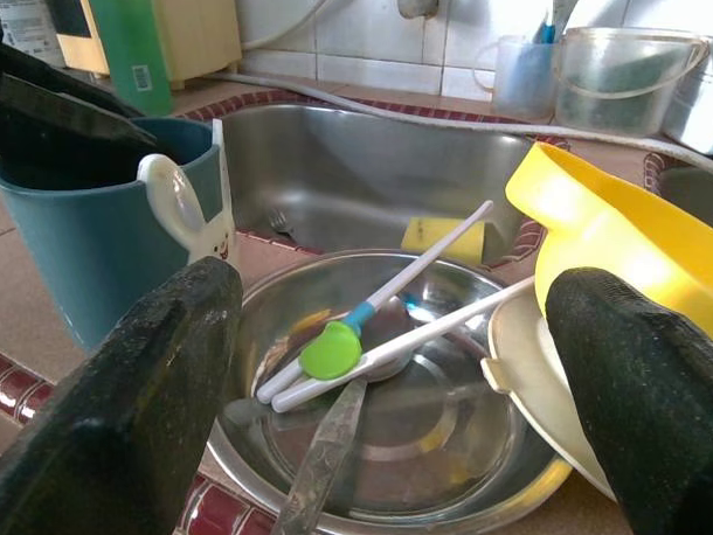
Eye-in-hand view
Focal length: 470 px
How far off is the surface at (157, 32) from whoever took this picture? Report lengths in inches.
=> It's 19.7 inches away.
is the surface at (538, 405) further away than 2.5 inches from cam
=> Yes
In this photo, does the yellow funnel at (609, 241) lie less than 3 inches from the point the shot was taken from?
=> No
Depth reading at the bowl at (447, 476)? Report lengths in inches.
=> 6.6 inches from the camera.
From where the camera stands, is the surface at (43, 92) or the surface at (691, 391) closer?
=> That's the surface at (691, 391).
Depth to the surface at (264, 398), please. Report lengths in inches.
=> It's roughly 7.6 inches from the lens.
What depth would a depth sensor at the camera report for the surface at (355, 445)? Report lengths in inches.
=> It's about 7.1 inches away.
If you stretched a string from the bowl at (447, 476) straight to the surface at (355, 445), how long would it be? Report lengths in inches.
=> I get 1.4 inches.
